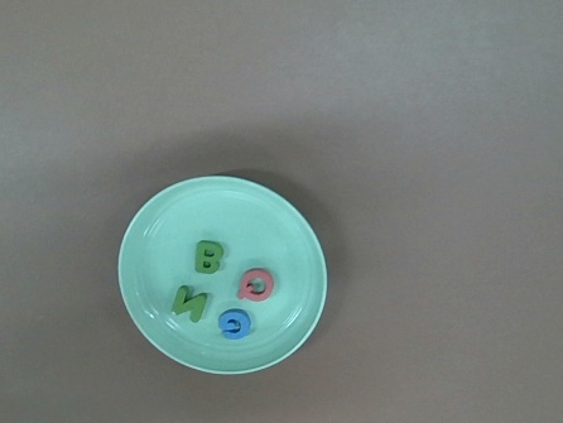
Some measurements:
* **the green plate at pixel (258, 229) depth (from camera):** 46 cm
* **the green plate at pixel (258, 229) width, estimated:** 20 cm
